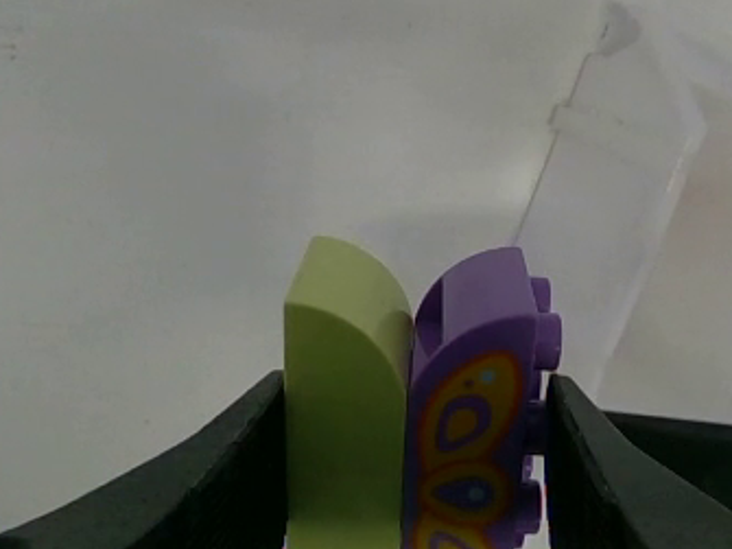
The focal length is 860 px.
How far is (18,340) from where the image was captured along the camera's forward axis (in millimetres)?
299

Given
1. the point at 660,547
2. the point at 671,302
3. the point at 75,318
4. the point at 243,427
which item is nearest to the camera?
the point at 660,547

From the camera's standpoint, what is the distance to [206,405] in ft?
1.16

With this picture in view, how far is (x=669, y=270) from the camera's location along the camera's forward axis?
444 mm

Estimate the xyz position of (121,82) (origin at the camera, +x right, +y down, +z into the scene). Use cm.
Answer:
(-7.8, -6.2, 28.3)

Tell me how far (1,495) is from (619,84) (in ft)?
0.97

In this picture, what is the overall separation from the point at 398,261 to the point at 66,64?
0.16m

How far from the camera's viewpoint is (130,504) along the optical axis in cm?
9.0

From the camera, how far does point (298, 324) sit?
129 millimetres

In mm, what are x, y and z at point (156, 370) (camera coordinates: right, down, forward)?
(-79, 36, 333)

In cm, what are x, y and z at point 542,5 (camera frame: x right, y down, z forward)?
(7.7, -11.6, 36.4)

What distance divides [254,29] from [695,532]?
25.6 centimetres

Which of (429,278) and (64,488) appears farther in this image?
(429,278)

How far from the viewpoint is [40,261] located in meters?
0.29

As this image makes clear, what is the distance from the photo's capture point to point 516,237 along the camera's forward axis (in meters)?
0.41

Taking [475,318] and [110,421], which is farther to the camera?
[110,421]

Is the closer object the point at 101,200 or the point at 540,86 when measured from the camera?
the point at 101,200

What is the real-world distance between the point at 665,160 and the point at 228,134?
172 millimetres

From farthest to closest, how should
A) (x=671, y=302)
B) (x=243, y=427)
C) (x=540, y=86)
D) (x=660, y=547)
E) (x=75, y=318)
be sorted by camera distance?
1. (x=671, y=302)
2. (x=540, y=86)
3. (x=75, y=318)
4. (x=243, y=427)
5. (x=660, y=547)

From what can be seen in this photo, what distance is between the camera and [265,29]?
0.989 ft

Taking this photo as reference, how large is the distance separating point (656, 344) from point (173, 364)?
25.4 centimetres

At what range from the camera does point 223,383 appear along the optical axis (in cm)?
35.2

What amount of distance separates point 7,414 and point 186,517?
245 mm
